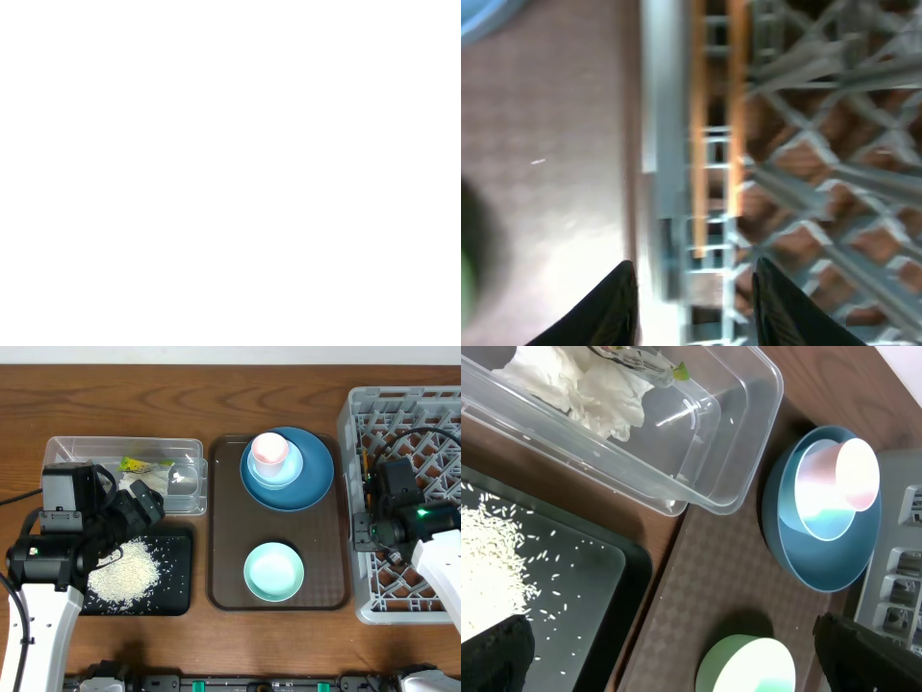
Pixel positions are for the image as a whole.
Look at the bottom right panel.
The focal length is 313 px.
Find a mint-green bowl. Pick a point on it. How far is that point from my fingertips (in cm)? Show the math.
Where the fingertips would meet: at (668, 630), depth ≈ 9.5 cm
Mint-green bowl: at (747, 668), depth ≈ 37.4 cm
Forward = object depth - fingertip depth = 37.4 - 9.5 = 27.9 cm
Right of the fingertips ≈ 9.3 cm
Down from the fingertips ≈ 14.6 cm
Total distance = √(forward² + right² + down²) = √(27.9² + 9.3² + 14.6²) = 32.8 cm
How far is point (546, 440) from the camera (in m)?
0.256
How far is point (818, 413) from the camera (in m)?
0.434
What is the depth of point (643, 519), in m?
0.309
